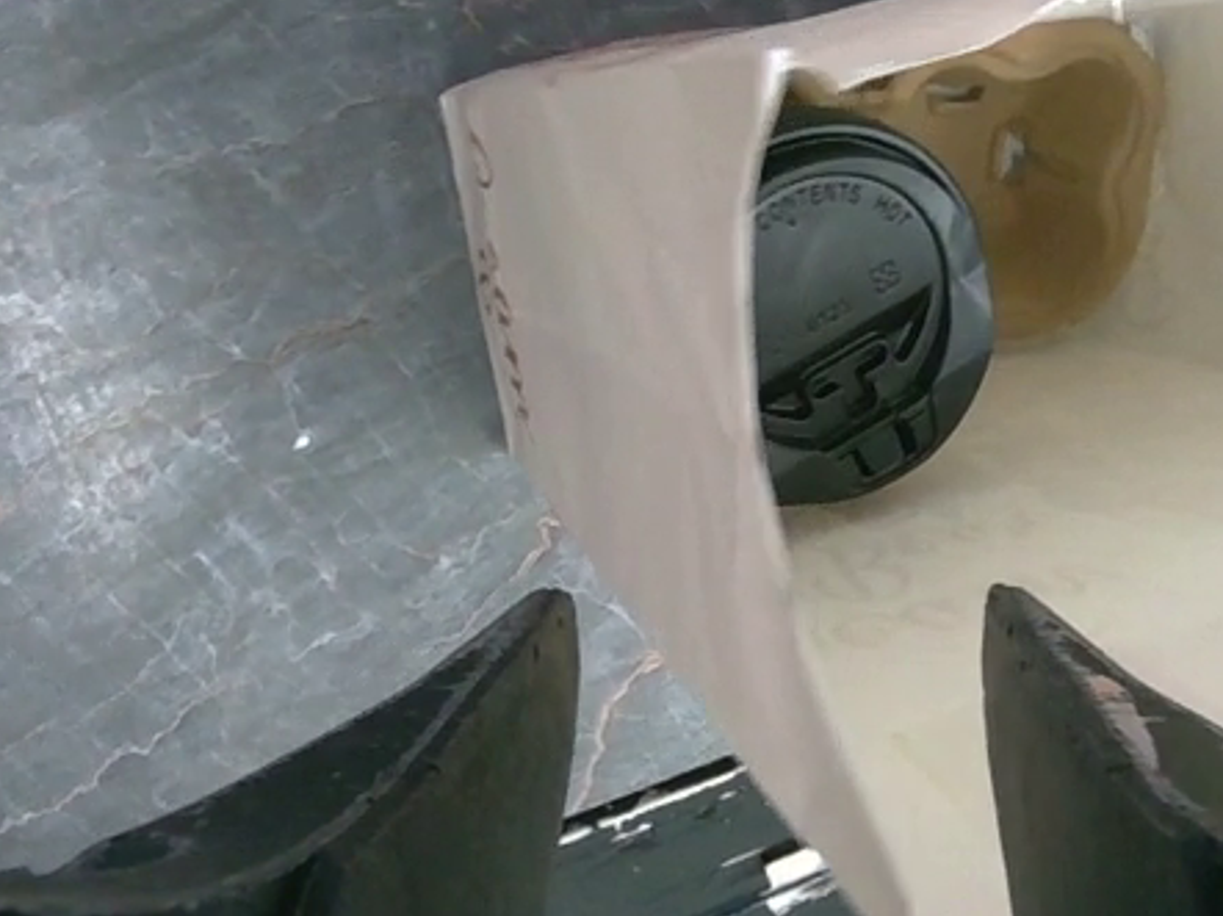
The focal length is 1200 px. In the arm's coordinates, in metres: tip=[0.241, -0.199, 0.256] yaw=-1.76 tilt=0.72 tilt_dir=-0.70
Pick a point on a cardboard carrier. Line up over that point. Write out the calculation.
Cardboard carrier: at (1047, 125)
Where the gripper would land: (466, 327)
Gap right in the picture ~ 0.190 m
Gap up in the picture ~ 0.059 m
Picture right, in the arm's axes = (cos(yaw), sin(yaw)) = (cos(-1.76), sin(-1.76)) = (-0.188, -0.982)
Picture up, in the arm's axes = (-sin(yaw), cos(yaw)) = (0.982, -0.188)
Move = gap right * picture right + gap up * picture up = 0.190 * (-0.188, -0.982) + 0.059 * (0.982, -0.188) = (0.022, -0.198) m
Target = tip + move = (0.241, -0.199) + (0.022, -0.198) = (0.263, -0.397) m
Length of the move = sqrt(0.022**2 + (-0.198)**2) = 0.199 m
Lined up before moving (within 0.02 m)? 0.199 >= 0.02, so no
